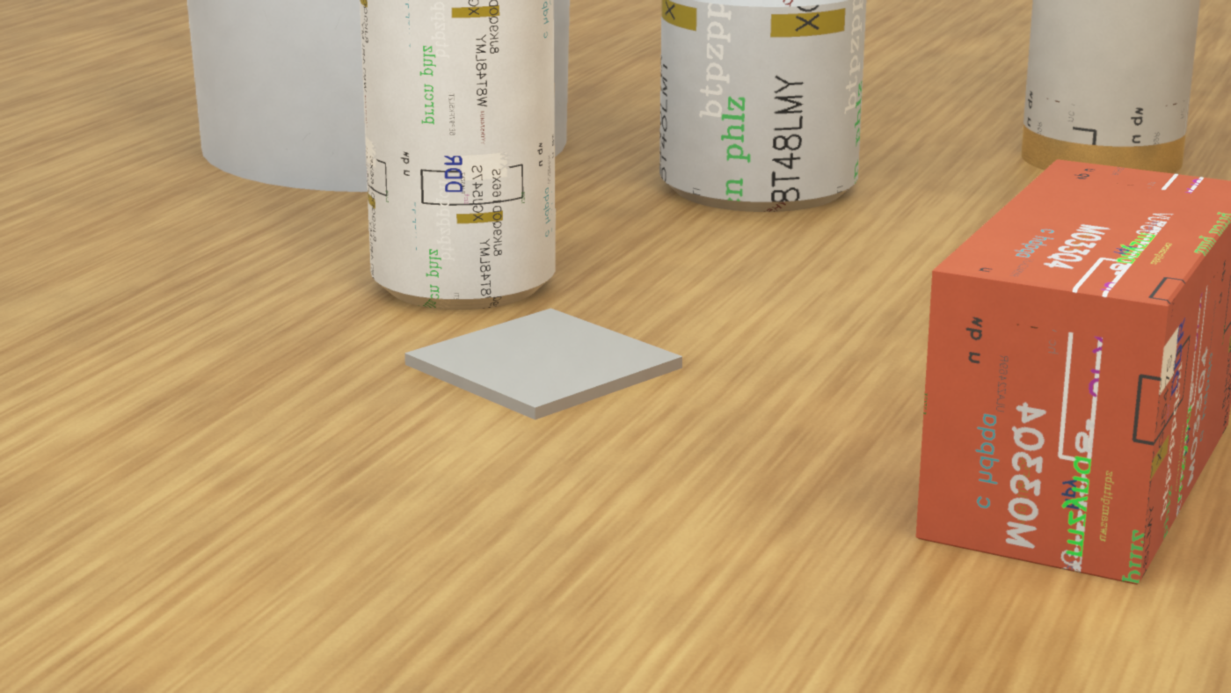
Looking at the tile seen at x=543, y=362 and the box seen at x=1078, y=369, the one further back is the tile.
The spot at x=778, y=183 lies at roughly 81.1cm from the camera.
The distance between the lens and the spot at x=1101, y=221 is 55.1cm.
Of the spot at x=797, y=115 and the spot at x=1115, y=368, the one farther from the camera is the spot at x=797, y=115.
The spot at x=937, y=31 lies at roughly 115.6cm from the camera.
